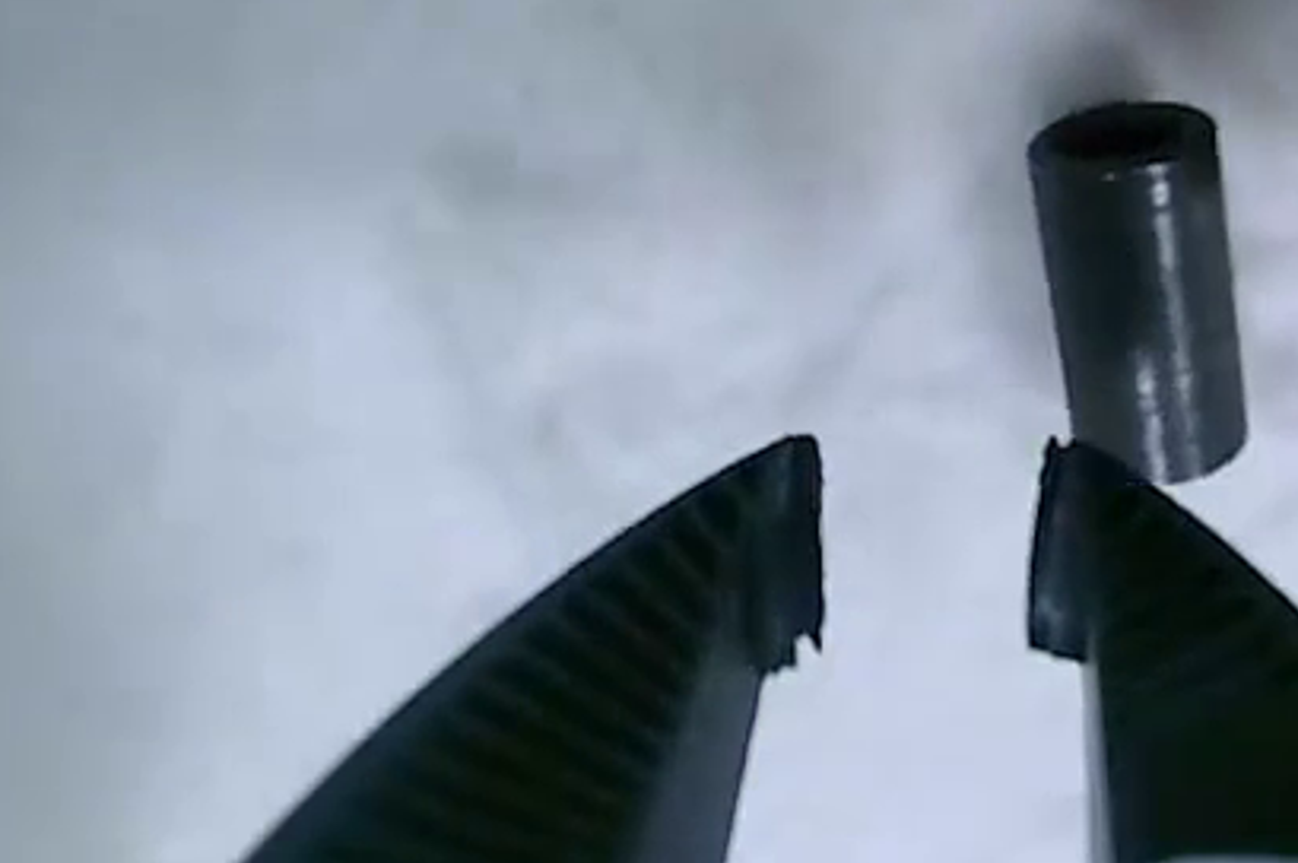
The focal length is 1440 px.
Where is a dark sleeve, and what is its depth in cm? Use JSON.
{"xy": [1137, 315], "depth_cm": 14.4}
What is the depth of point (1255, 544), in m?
0.172
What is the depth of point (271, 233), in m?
0.146
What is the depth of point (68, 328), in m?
0.148
